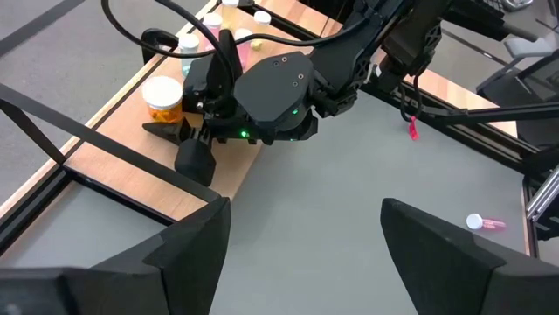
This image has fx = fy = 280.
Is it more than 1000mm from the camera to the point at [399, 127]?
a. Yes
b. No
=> b
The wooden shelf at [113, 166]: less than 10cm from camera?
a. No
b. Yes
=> a
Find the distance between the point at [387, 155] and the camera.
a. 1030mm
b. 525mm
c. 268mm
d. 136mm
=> b
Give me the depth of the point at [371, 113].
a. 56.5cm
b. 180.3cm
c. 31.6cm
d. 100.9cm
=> a
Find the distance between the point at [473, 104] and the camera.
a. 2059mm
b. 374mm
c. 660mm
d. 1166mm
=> c
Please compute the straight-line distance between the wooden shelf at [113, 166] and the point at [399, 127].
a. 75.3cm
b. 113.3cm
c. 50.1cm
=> c
